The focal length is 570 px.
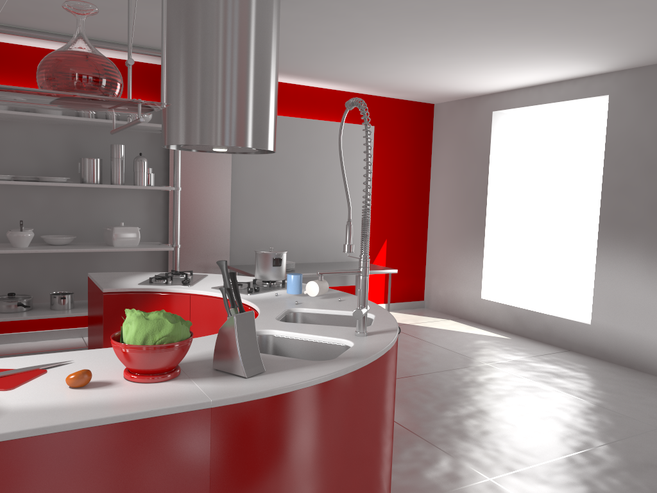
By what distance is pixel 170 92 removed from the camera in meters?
3.02

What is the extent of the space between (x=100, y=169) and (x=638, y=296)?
465 cm

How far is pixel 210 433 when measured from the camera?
4.84ft

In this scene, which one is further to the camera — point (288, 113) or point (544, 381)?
point (288, 113)

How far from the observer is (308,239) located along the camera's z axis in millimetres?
6117

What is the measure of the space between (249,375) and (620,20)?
3.44 meters

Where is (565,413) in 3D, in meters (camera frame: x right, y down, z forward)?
(1.61, 1.13, 3.85)

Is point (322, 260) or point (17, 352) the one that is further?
point (322, 260)

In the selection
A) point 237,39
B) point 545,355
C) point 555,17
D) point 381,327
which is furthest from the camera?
point 545,355

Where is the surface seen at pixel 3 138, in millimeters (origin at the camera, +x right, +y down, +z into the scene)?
(-2641, -879, 4625)

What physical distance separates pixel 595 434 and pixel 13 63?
5304 mm

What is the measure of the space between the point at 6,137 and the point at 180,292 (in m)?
2.65

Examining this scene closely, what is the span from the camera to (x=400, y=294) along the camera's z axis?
23.6ft

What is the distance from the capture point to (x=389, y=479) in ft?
7.42

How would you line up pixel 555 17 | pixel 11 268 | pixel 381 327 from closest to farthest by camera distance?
pixel 381 327, pixel 555 17, pixel 11 268

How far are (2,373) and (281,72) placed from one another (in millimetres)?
4579

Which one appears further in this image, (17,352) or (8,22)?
(17,352)

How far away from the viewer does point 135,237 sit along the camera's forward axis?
15.8 ft

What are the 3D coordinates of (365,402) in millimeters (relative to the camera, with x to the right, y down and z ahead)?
(123, 523, 1904)

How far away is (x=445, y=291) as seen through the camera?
7.03 m

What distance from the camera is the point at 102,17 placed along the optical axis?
4009mm

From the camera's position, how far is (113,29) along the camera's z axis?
4.29 metres

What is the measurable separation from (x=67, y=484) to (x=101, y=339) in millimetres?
1877
